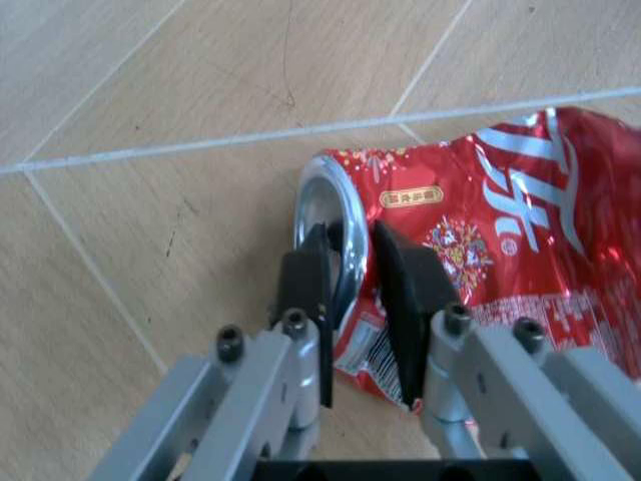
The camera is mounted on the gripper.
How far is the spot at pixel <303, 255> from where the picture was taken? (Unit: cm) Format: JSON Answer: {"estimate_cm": 11.8}
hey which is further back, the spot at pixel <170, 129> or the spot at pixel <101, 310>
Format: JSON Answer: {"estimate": "spot at pixel <170, 129>"}
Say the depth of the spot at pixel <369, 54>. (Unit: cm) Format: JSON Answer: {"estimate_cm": 19.8}
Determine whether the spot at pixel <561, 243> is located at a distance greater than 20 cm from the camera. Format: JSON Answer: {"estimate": false}
